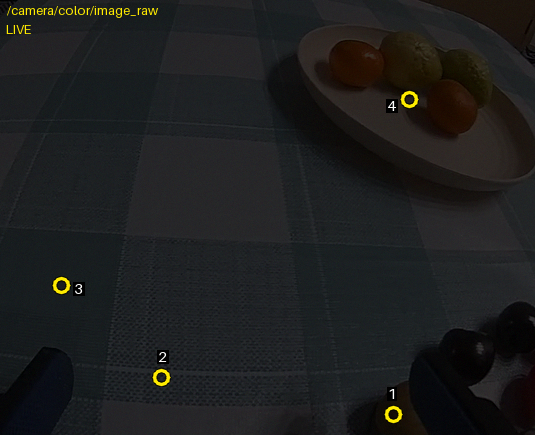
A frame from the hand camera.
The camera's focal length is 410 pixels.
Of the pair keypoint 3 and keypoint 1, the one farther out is keypoint 3.
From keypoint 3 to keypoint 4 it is 27.4cm.
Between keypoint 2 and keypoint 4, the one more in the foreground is keypoint 2.
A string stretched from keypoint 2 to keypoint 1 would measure 8.6cm.
